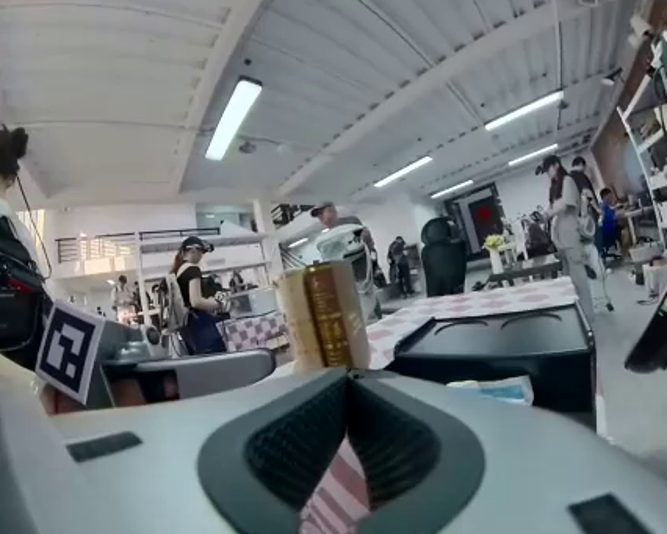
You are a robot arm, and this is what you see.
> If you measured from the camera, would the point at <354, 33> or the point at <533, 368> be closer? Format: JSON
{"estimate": "point at <533, 368>"}
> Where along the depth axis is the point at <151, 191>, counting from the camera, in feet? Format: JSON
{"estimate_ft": 10.4}
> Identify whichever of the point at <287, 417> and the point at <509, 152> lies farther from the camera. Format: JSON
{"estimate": "point at <509, 152>"}
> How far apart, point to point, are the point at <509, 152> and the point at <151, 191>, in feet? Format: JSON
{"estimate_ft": 23.1}
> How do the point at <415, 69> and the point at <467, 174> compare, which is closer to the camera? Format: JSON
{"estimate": "point at <415, 69>"}
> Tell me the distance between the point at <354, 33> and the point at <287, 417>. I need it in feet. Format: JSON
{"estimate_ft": 8.4}
